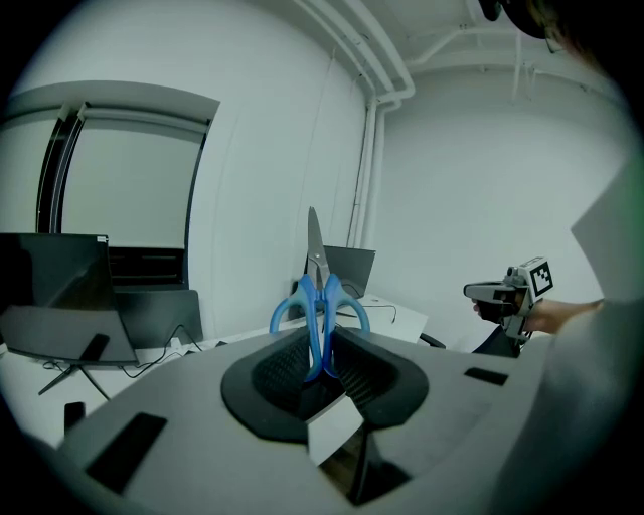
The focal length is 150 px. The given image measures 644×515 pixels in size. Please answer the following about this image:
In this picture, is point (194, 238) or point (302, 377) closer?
point (302, 377)

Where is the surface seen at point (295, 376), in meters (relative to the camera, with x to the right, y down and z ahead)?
(-0.018, 0.084, 0.089)

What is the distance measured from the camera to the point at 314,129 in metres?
0.796

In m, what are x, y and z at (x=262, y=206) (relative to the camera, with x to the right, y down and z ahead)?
(-0.284, -0.242, 0.692)

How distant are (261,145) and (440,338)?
192.3cm

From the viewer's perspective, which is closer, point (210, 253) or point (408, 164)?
point (210, 253)

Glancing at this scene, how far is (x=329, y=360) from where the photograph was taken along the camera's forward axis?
10.1cm

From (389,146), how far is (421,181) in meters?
0.547

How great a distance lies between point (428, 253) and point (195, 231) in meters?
1.583

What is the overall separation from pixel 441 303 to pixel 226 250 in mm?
1599

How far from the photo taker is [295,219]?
2.786 feet

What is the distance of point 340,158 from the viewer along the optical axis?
1018mm

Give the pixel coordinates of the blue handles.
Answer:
(320, 311)

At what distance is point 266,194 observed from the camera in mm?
693

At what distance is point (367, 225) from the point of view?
4.381 feet

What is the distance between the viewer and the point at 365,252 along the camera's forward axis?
965 millimetres

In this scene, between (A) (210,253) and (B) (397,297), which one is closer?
(A) (210,253)

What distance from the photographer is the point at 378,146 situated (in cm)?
126.4
